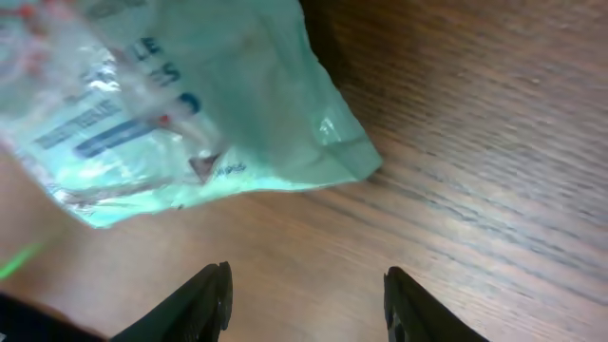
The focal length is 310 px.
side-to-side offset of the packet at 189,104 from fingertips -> left by 0.9 in
